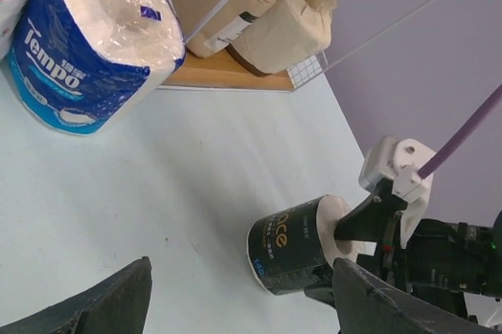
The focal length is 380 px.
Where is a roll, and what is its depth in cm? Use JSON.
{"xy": [93, 50], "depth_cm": 24.7}
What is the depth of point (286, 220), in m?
0.412
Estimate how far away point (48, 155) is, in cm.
31.6
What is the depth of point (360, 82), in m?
0.781
